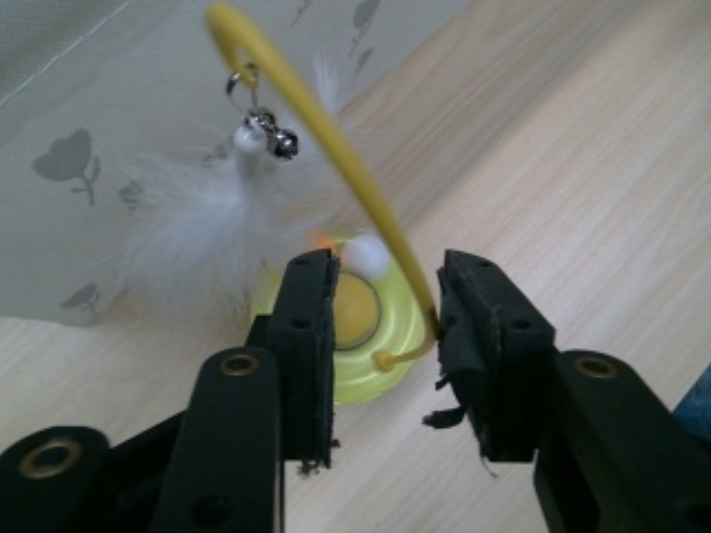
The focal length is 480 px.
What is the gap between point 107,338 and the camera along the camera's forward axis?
272mm

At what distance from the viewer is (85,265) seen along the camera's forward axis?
21.1 centimetres

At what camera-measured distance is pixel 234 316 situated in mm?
280

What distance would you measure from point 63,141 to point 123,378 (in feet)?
0.571

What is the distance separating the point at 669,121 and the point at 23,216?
1.243ft

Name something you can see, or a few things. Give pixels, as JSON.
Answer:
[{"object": "small bell", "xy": [283, 141]}, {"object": "white feather", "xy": [198, 218]}, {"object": "curved yellow wire", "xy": [321, 118]}]

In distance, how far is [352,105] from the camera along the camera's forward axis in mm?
310

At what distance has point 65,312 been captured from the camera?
23.7cm

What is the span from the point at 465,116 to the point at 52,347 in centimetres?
28.7

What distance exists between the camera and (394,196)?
302 mm

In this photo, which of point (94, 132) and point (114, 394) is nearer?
point (94, 132)

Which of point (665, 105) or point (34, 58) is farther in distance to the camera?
point (665, 105)

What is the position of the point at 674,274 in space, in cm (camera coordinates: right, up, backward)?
(20.6, -0.5, -31.4)

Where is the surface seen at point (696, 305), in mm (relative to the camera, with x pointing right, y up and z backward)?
(219, -25, -312)

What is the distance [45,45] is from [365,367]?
0.565 ft

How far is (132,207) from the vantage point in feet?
0.649

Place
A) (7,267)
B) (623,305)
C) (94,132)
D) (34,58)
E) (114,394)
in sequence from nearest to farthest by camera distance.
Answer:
(34,58) → (94,132) → (7,267) → (114,394) → (623,305)

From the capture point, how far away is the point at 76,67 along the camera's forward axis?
0.118 metres
